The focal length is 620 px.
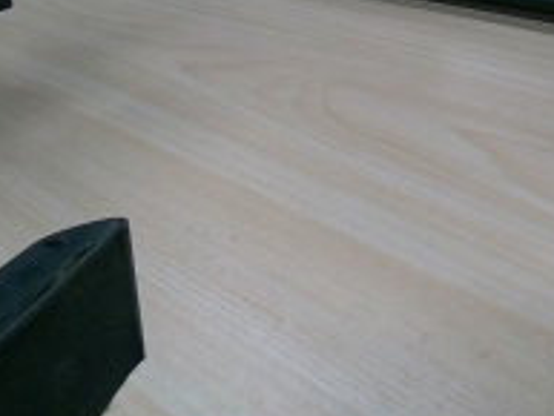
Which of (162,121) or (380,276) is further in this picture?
(162,121)

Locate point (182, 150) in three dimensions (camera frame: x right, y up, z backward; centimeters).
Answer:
(-3.9, 2.5, -27.5)

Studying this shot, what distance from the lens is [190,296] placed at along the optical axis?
0.212m

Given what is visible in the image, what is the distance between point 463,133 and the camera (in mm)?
242

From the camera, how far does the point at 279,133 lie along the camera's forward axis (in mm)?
269

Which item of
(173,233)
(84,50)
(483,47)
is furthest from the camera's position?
(84,50)

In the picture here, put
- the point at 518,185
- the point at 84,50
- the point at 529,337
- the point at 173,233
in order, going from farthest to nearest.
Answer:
the point at 84,50, the point at 173,233, the point at 518,185, the point at 529,337

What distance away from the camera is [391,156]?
0.242 m

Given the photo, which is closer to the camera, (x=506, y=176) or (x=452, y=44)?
(x=506, y=176)

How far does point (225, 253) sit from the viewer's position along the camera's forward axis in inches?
8.80

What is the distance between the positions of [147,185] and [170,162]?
15mm

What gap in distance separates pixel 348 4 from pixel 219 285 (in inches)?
7.99

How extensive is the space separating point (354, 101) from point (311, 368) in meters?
0.134

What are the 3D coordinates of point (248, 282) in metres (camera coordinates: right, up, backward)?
(-0.009, -0.025, -0.211)

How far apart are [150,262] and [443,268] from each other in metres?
0.103

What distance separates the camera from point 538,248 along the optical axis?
19.2cm

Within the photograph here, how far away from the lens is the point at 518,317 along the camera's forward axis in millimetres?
175

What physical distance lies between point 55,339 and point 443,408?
4.77 inches

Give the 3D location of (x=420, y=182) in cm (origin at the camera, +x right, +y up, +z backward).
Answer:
(5.4, 1.0, -22.7)

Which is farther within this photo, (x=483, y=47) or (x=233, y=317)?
(x=483, y=47)

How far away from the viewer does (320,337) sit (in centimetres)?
18.8

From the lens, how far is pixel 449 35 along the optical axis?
11.81 inches
